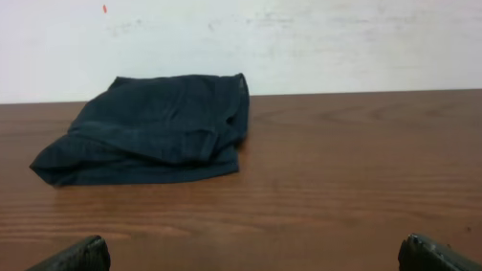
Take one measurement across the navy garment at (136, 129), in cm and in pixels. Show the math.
True size ≈ 23.4 cm
Edges: (68, 131), (247, 127)
Size in pixels = √((247 − 68)² + (131 − 127)²) = 179 px
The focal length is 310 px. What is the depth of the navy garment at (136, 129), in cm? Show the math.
Distance = focal length × true size ÷ size in pixels = 310 × 23.4 ÷ 179 = 40.5 cm
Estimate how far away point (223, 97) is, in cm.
50.0
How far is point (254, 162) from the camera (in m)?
0.422
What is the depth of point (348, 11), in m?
0.546
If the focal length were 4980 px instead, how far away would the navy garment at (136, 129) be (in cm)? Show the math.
Distance = focal length × true size ÷ size in pixels = 4980 × 23.4 ÷ 179 = 651.0 cm
